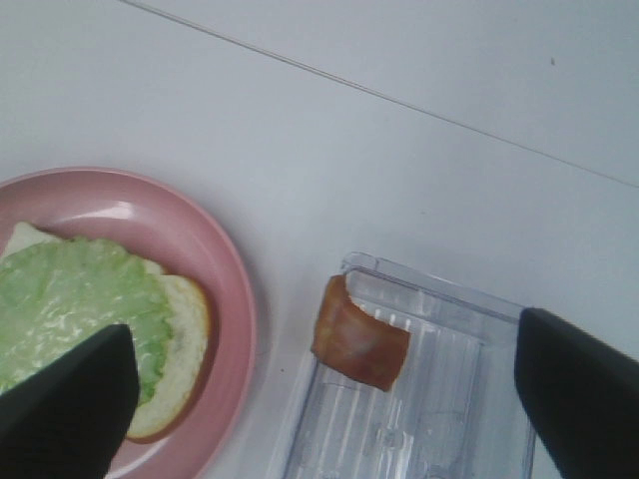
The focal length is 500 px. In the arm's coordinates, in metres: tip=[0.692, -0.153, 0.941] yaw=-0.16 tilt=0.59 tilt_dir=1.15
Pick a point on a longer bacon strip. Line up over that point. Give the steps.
Longer bacon strip: at (364, 348)
Spot straight below the gripper: (260, 336)
Offset right in the image: about 0.069 m
Offset up in the image: about -0.009 m
Image right, in the arm's axes = (cos(yaw), sin(yaw)) = (cos(-0.16), sin(-0.16)) = (0.987, -0.159)
Image up, in the arm's axes = (-sin(yaw), cos(yaw)) = (0.159, 0.987)
Move = offset right * image right + offset up * image up = 0.069 * (0.987, -0.159) + (-0.009) * (0.159, 0.987) = (0.067, -0.020) m
Goal = tip + move = (0.692, -0.153) + (0.067, -0.020) = (0.759, -0.173) m
Length of the move = sqrt(0.067^2 + (-0.020)^2) = 0.070 m
Lined up before the move (within 0.02 m)? 0.070 >= 0.02, so no
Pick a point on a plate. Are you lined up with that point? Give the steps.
Plate: at (123, 207)
Spot straight below the gripper: (260, 336)
Offset right in the image: about -0.088 m
Offset up in the image: about 0.082 m
Image right, in the arm's axes = (cos(yaw), sin(yaw)) = (cos(-0.16), sin(-0.16)) = (0.987, -0.159)
Image up, in the arm's axes = (-sin(yaw), cos(yaw)) = (0.159, 0.987)
Move = offset right * image right + offset up * image up = -0.088 * (0.987, -0.159) + 0.082 * (0.159, 0.987) = (-0.074, 0.095) m
Goal = tip + move = (0.692, -0.153) + (-0.074, 0.095) = (0.618, -0.058) m
Length of the move = sqrt((-0.074)^2 + 0.095^2) = 0.120 m
Lined up (within 0.02 m)? 0.120 >= 0.02, so no
